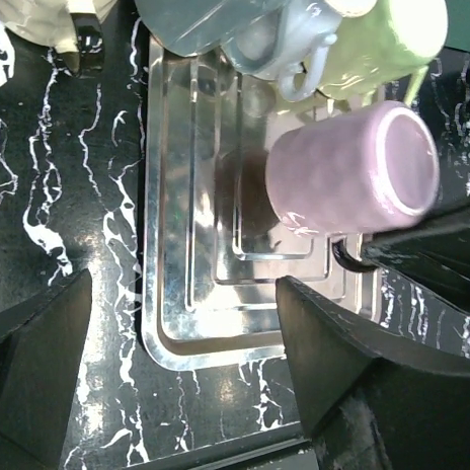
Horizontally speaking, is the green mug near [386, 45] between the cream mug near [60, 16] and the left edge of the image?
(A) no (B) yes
A
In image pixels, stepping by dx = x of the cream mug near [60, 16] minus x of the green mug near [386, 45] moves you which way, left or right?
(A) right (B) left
B
